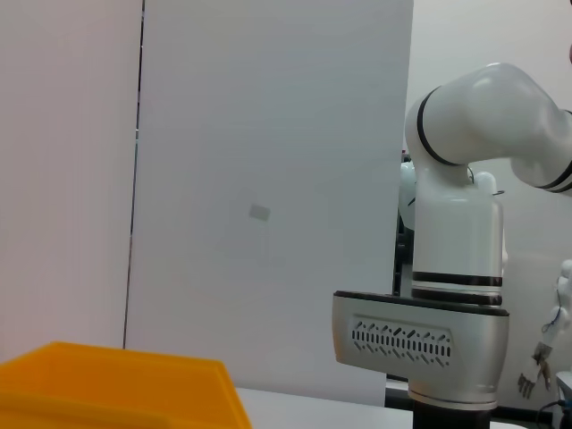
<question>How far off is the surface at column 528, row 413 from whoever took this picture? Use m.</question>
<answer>It's roughly 2.826 meters from the lens.</answer>
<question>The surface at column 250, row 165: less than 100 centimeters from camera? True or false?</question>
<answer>true</answer>
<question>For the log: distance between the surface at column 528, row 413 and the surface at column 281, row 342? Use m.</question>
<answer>I'd say 2.508 meters.</answer>
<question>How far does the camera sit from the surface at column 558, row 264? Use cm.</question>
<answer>The depth is 275.8 centimeters.</answer>
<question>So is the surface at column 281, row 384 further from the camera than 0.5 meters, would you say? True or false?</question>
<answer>true</answer>
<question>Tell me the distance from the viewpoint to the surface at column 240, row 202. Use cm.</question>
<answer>Around 83.0 centimeters.</answer>
